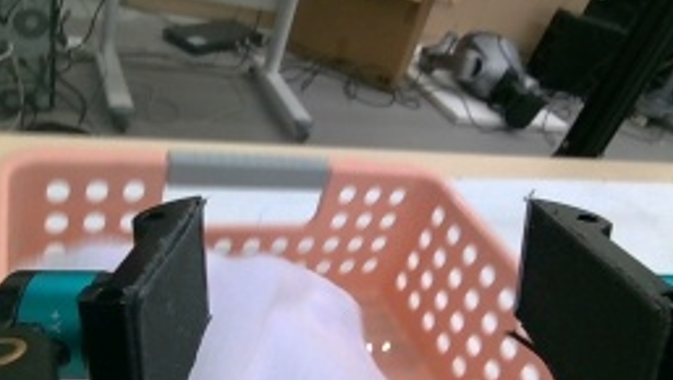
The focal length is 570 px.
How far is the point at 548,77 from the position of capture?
3306 mm

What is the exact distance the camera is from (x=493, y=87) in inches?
103.52

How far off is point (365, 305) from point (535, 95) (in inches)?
94.15

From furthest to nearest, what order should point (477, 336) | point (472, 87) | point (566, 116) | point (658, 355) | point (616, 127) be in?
point (566, 116) > point (472, 87) > point (616, 127) > point (477, 336) > point (658, 355)

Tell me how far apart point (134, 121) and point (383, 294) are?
1480 mm

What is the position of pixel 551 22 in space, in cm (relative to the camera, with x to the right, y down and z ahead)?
(122.2, -95.6, 334.3)

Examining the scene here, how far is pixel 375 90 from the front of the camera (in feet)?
8.13

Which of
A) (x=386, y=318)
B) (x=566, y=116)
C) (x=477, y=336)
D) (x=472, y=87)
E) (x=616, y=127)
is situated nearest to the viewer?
(x=477, y=336)

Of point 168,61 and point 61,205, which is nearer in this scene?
point 61,205

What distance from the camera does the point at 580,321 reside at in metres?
0.08

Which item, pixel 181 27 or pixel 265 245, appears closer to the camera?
pixel 265 245

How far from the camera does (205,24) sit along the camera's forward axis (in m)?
2.38

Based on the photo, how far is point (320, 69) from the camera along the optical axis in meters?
2.47

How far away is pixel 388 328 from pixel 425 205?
7.3 cm

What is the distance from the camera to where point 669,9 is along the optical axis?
4.513 ft

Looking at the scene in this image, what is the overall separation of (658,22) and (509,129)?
3.851 feet

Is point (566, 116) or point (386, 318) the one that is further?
point (566, 116)

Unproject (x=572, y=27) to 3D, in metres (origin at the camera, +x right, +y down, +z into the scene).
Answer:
(1.272, -0.878, 3.171)

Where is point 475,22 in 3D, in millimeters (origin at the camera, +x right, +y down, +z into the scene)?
(747, -907, 3155)

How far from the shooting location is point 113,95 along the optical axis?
1603mm

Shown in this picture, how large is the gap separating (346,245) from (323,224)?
0.02m

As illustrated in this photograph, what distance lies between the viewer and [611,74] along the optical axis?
148.6cm

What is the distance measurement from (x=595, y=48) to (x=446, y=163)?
3.05m
